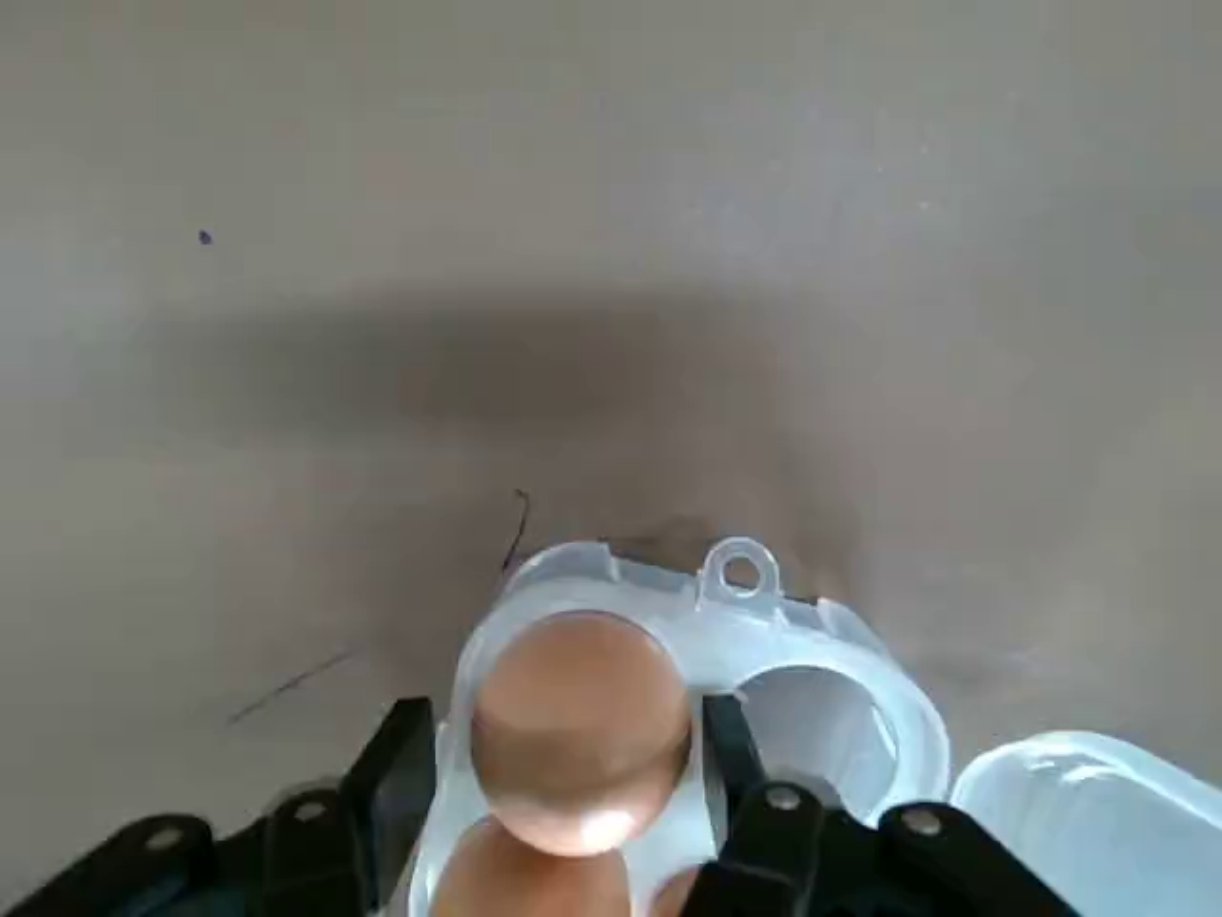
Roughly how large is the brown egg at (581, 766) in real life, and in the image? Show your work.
Actual size ≈ 4.3 cm
Endpoints: (581, 612), (581, 854)
Apparent size = 854 - 612 = 242 px
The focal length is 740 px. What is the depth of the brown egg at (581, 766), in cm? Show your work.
Distance = focal length × actual size / apparent size = 740 × 4.3 / 242 = 13.1 cm
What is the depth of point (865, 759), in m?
0.16
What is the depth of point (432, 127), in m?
0.16
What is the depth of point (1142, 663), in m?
0.17
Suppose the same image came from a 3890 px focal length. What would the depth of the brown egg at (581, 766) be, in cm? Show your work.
Distance = focal length × actual size / apparent size = 3890 × 4.3 / 242 = 69.1 cm
